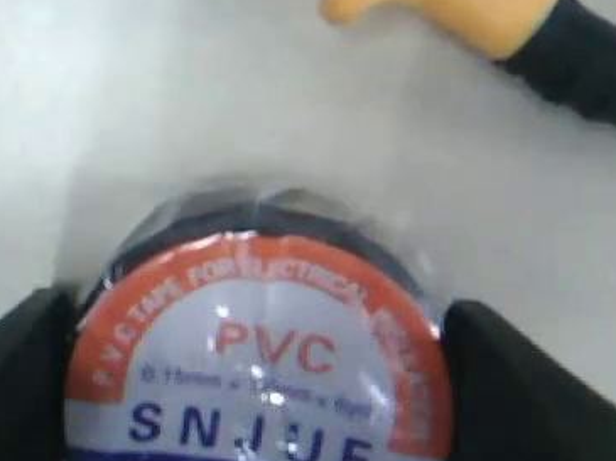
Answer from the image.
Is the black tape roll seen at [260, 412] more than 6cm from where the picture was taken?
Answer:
yes
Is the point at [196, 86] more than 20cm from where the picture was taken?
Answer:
no
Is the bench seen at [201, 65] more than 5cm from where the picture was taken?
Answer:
yes
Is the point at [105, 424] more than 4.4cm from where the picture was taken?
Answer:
yes
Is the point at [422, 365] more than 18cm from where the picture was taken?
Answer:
no
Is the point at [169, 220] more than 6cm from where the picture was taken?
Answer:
yes
